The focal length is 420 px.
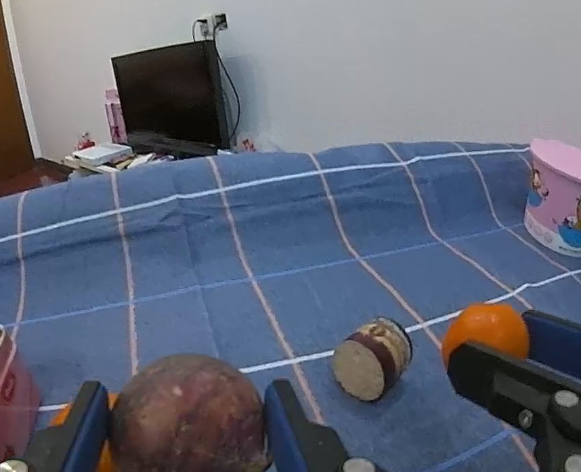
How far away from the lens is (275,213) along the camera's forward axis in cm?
34.3

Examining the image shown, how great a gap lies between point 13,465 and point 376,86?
50.90 inches

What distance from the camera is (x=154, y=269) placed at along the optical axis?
298 mm

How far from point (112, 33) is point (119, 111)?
0.51 meters

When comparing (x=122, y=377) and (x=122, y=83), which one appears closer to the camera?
(x=122, y=377)

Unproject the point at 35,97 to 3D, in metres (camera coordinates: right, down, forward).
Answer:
(-2.317, -1.410, 3.250)

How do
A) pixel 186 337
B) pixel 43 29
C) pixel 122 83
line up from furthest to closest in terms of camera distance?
pixel 43 29 → pixel 122 83 → pixel 186 337

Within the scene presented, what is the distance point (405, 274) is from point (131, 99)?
1.88m

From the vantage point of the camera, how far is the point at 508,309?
0.14 meters

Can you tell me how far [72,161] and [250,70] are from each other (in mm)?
1175

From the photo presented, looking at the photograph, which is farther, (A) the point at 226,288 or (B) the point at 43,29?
(B) the point at 43,29

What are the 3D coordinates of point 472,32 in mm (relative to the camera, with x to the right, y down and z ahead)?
(510, -535, 930)

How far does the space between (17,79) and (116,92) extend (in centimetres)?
226.1

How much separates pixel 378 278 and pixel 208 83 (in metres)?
1.37

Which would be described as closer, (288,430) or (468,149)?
(288,430)

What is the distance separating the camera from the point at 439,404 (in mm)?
192

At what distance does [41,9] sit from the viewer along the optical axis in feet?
8.30

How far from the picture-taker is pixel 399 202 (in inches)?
14.56

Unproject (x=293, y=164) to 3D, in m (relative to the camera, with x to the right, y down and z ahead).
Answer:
(0.004, -0.063, 0.364)

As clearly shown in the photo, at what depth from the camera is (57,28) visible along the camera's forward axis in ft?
8.07

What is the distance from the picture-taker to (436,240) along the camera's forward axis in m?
0.36

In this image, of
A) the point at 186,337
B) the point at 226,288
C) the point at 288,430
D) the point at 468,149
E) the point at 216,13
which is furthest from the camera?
the point at 216,13

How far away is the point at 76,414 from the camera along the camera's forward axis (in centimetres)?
8.4
